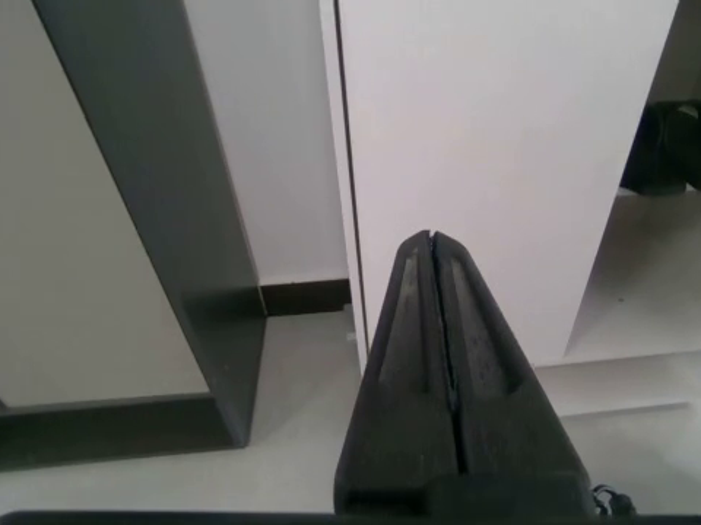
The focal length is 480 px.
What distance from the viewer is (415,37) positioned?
1.137ft

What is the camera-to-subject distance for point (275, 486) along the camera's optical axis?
2.119 feet

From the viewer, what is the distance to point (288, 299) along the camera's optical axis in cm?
86.6

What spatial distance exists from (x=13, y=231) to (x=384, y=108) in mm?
338

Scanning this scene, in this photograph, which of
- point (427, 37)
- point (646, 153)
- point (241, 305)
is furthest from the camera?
point (241, 305)

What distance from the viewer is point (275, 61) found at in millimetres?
626

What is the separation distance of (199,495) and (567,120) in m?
0.63

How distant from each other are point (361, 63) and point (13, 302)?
16.04 inches

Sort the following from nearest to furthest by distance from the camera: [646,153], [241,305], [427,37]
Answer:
1. [427,37]
2. [646,153]
3. [241,305]

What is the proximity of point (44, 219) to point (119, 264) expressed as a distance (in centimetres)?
6.9

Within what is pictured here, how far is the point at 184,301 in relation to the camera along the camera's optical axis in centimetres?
51.8

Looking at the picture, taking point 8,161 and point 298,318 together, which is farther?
point 298,318

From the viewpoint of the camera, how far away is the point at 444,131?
15.44 inches

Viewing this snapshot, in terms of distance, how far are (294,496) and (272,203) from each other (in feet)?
1.38

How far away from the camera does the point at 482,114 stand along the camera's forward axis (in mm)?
383

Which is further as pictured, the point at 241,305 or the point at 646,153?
the point at 241,305

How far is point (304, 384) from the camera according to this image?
2.512 ft

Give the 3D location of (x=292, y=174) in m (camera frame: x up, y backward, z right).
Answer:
(0.131, -0.724, -0.084)

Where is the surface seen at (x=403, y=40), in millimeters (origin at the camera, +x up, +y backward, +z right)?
(162, -348, 39)

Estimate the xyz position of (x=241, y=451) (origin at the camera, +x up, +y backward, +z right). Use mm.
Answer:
(-268, -689, -153)

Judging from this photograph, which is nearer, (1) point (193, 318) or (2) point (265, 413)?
(1) point (193, 318)

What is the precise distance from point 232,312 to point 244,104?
285 millimetres

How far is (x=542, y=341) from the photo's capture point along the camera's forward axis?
0.56 metres
